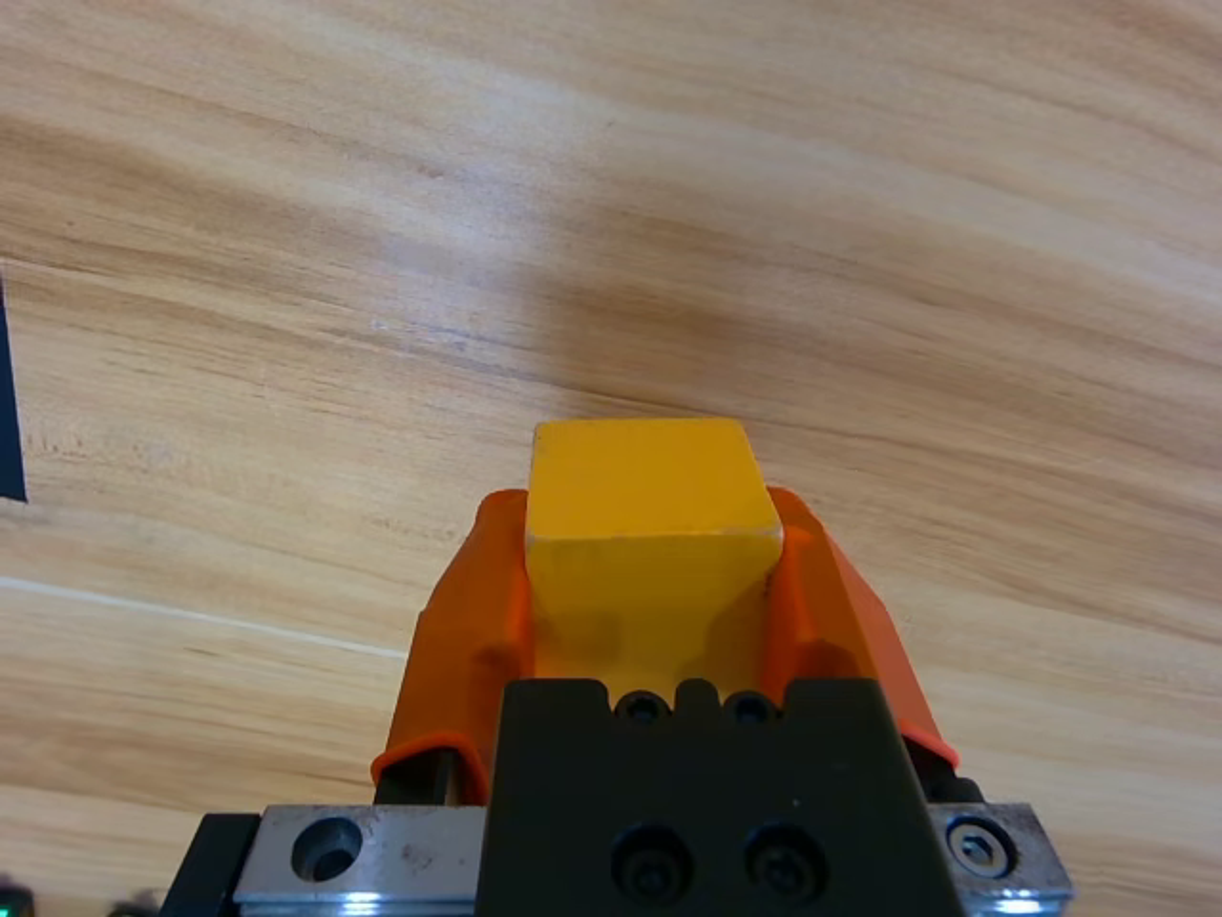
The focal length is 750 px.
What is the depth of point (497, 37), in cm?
14.9
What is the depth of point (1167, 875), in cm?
28.4
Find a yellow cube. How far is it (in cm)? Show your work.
Location: (648, 526)
Opposite edges: (525, 565), (781, 551)
Span in the image = sqrt((781 - 525)**2 + (565 - 551)**2) = 256 px
Actual span ~ 4.0 cm
Depth = focal length * actual span / span in the image = 750 * 4.0 / 256 = 11.7 cm
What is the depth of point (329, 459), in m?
0.194
